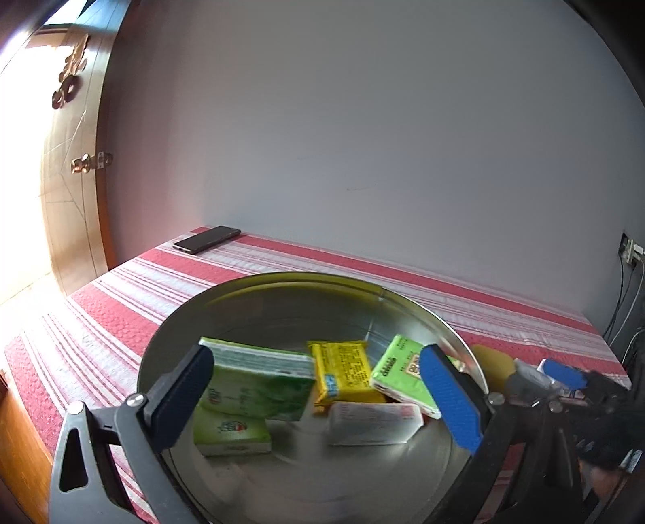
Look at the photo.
- Tell me the distance from the camera to the spot at (264, 468). Use metres.
- approx. 0.125 m
- Tell me the distance from the camera to the spot at (409, 90). Use metres.
- approx. 0.377 m
- Tell me the distance from the camera to the spot at (492, 326). Use metres.
- approx. 0.331 m
